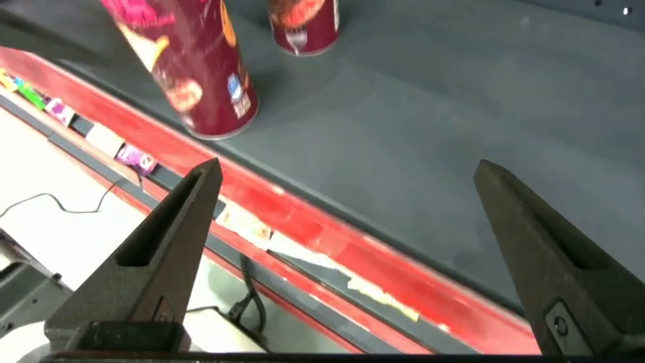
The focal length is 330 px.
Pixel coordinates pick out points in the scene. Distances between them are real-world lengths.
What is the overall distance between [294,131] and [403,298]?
0.15 meters

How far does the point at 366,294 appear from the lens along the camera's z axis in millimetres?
601

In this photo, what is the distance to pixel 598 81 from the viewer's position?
10.90 inches

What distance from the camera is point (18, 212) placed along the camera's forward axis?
1.32m

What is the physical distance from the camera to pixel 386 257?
219 millimetres

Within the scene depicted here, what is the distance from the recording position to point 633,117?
10.14 inches

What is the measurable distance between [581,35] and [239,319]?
3.460 feet

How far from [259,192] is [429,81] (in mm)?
175

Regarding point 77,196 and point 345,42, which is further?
point 77,196

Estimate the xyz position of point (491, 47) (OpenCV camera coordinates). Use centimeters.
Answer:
(16.1, -12.6, 30.3)

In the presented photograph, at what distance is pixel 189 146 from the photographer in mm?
274

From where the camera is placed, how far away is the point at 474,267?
0.21m

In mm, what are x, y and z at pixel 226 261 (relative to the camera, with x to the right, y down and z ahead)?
(-302, 255, 1082)

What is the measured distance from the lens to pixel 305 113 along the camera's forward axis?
27.5 cm

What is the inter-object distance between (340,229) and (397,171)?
0.06 meters

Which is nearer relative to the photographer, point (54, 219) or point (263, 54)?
point (263, 54)

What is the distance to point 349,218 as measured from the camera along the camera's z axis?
0.23 metres

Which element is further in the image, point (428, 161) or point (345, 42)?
point (345, 42)

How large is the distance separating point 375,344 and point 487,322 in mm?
803

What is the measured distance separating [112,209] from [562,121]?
1428mm

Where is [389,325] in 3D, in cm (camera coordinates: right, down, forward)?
(12.6, 25.1, 58.5)

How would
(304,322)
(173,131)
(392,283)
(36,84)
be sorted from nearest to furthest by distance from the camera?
1. (392,283)
2. (173,131)
3. (36,84)
4. (304,322)

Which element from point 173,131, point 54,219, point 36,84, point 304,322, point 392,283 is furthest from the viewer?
point 54,219
